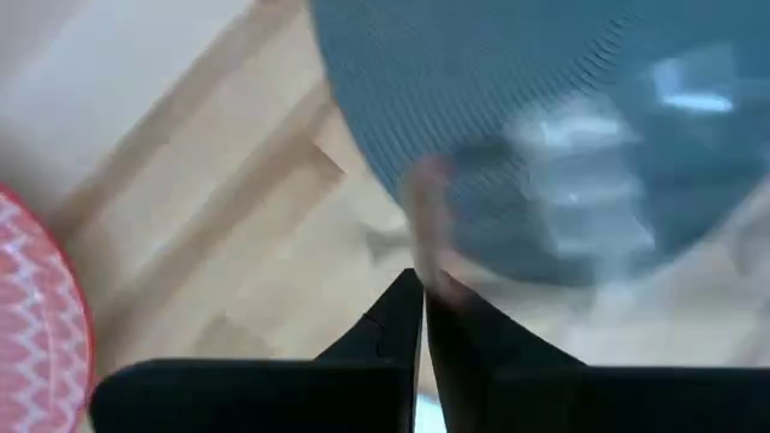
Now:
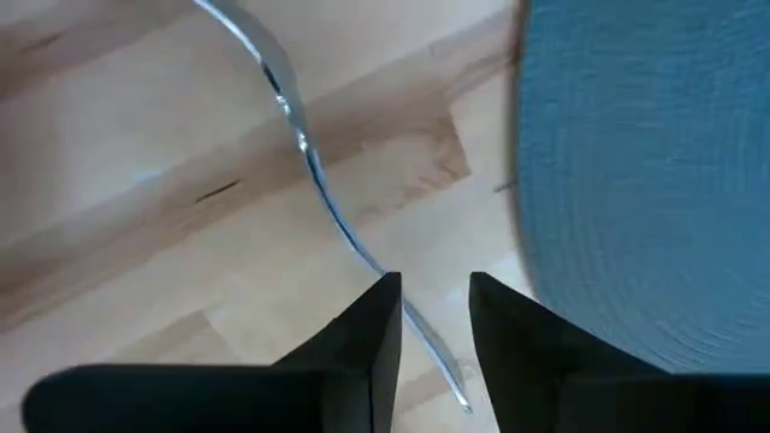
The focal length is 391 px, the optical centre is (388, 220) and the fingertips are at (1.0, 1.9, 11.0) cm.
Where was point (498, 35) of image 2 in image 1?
[322, 92]
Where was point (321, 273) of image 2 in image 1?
[284, 266]
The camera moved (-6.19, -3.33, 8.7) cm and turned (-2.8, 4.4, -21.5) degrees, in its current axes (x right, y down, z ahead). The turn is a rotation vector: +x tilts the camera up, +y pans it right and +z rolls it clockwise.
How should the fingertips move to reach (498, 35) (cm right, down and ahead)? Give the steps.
Same point in image 1: (322, 92)
Lens distortion: small
Without the rotation = (322, 92) rotated by (2.8, -4.4, 21.5) degrees = (347, 48)
Shift in x = 347 - 498 = -151 px
Pixels from centre = 347 - 388 = -41 px
Depth = (focal length * move right - pixels from centre * move ahead) / shift = (391 * (-6.19) - (-41) * 8.7) / (-151) = (-2420.29 - (-356.7)) / (-151) = -2063.59 / (-151) = 13.7 cm
Right of the camera = (x - centre x) * depth / focal length = (498 - 388) * 13.7 / 391 = 3.9 cm
Down from the camera = (y - centre y) * depth / focal length = (35 - 220) * 13.7 / 391 = -6.5 cm
Offset = (right, down, depth) - fingertips = (3.9, -6.5, 13.7) - (1.0, 1.9, 11.0) = (2.9, -8.4, 2.7) cm
Between the fingers? no
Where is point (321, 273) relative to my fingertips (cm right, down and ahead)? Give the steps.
Same point in image 1: (284, 266)
Lens distortion: small
Without the rotation = (284, 266) rotated by (2.8, -4.4, 21.5) degrees = (246, 200)
Shift in x = 246 - 321 = -75 px
Pixels from centre = 246 - 388 = -142 px
Depth = (focal length * move right - pixels from centre * move ahead) / shift = (391 * (-6.19) - (-142) * 8.7) / (-75) = (-2420.29 - (-1235.4)) / (-75) = -1184.89 / (-75) = 15.8 cm
Right of the camera = (x - centre x) * depth / focal length = (321 - 388) * 15.8 / 391 = -2.7 cm
Down from the camera = (y - centre y) * depth / focal length = (273 - 220) * 15.8 / 391 = 2.1 cm
Offset = (right, down, depth) - fingertips = (-2.7, 2.1, 15.8) - (1.0, 1.9, 11.0) = (-3.7, 0.2, 4.8) cm
Between the fingers? no
